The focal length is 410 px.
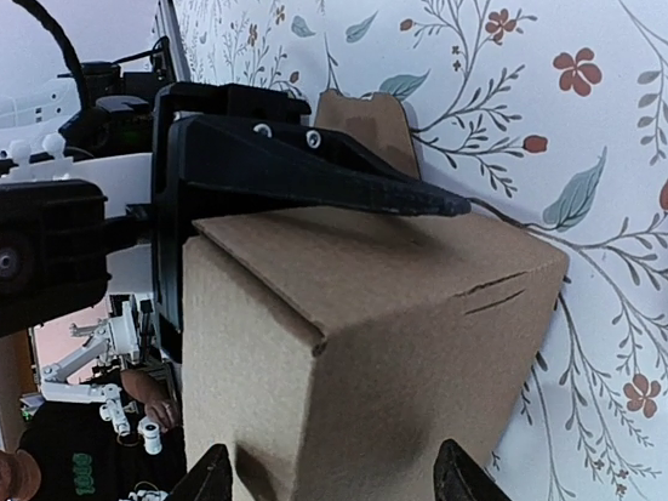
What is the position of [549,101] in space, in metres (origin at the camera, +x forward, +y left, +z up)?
(0.119, -0.072, 0.049)

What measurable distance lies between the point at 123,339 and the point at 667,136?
119.4 centimetres

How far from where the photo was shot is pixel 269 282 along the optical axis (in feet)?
0.247

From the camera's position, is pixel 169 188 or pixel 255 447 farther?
pixel 169 188

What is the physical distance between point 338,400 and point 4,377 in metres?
4.140

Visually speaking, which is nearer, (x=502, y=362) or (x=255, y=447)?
(x=255, y=447)

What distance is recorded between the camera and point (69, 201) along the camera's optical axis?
8.8 centimetres

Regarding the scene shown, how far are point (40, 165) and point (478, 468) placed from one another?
0.460ft

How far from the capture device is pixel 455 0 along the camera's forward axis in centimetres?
14.1

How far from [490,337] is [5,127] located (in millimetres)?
454

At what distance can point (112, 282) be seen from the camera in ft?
0.445

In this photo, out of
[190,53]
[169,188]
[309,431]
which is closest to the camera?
[309,431]

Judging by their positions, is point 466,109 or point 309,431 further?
point 466,109

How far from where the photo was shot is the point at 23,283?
0.080 meters

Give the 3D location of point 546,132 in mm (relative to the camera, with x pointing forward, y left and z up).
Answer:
(122, -71, 39)

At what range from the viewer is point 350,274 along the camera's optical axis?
0.081m

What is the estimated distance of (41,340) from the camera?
9.191 feet

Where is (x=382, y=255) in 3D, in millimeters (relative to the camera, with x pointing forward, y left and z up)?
(92, -11, -1)

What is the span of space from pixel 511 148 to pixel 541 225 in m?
0.029

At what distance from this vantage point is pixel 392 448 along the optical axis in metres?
0.087

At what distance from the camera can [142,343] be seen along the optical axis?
38.75 inches

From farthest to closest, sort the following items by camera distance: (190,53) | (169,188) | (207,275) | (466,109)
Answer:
1. (190,53)
2. (466,109)
3. (169,188)
4. (207,275)

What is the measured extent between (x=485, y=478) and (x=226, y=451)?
2.31 inches
